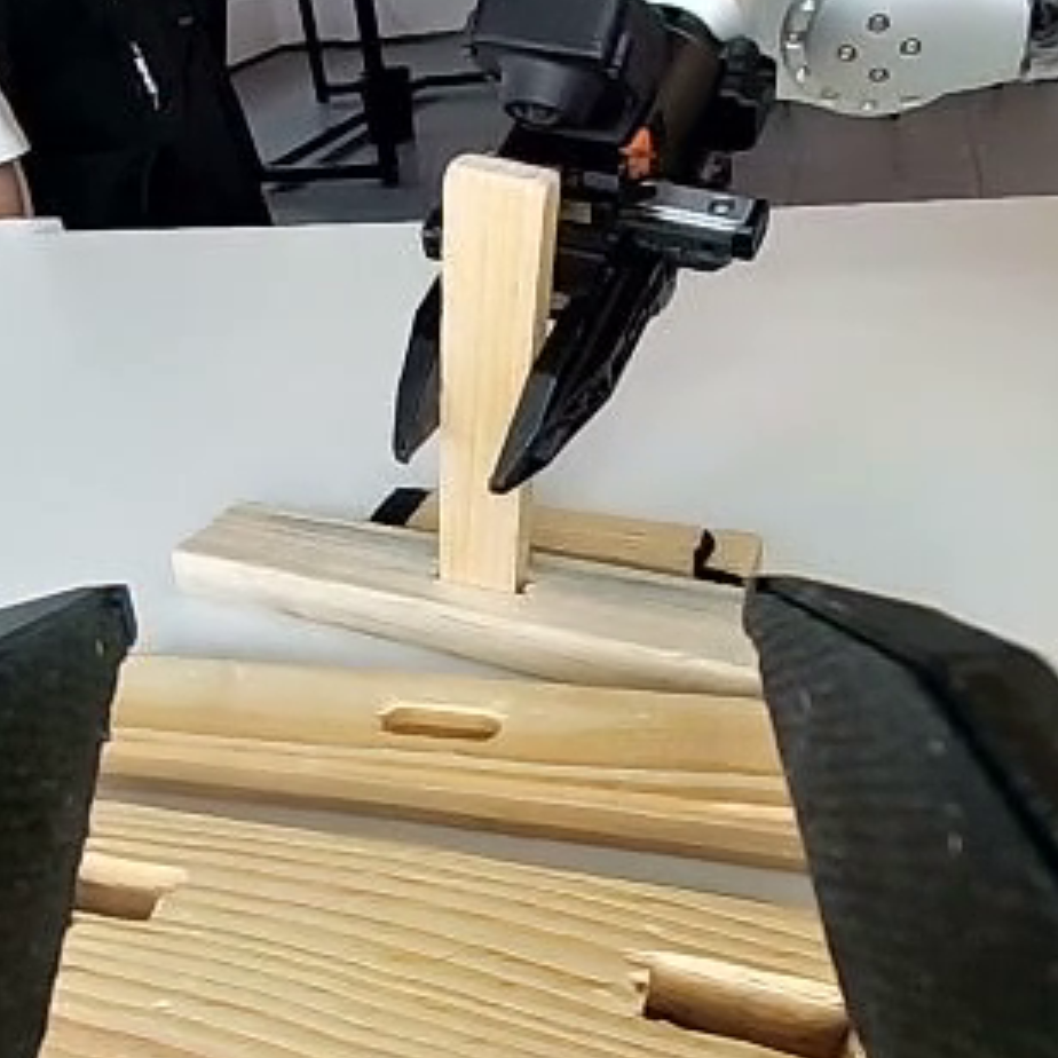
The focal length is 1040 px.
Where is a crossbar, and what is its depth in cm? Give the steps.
Position in the image: (492, 355)
Endpoints: (475, 590), (504, 158)
Apparent span = sqrt((504 - 475)^2 + (590 - 158)^2) = 433 px
Real span: about 12.2 cm
Distance from the camera = focal length * real span / apparent span = 1040 * 12.2 / 433 = 29.3 cm
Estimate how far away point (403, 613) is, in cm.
31.3
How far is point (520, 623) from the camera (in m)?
0.30
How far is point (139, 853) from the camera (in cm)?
22.9
